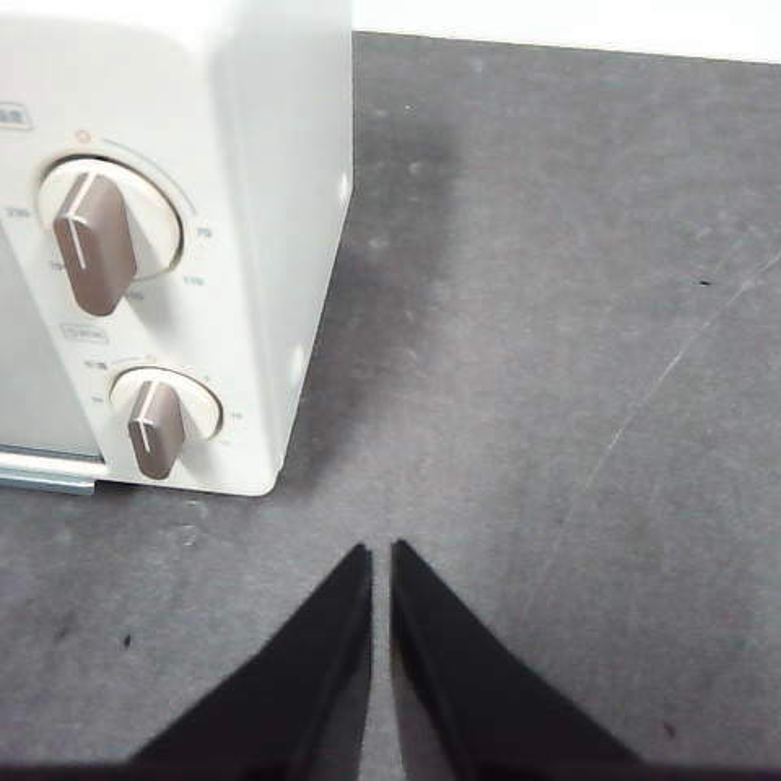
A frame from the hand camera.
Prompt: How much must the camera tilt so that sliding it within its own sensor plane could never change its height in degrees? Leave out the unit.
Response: 41

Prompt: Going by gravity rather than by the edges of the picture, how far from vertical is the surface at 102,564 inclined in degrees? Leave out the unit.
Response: 90

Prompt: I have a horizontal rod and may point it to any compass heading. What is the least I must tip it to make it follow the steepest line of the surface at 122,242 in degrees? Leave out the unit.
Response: 87

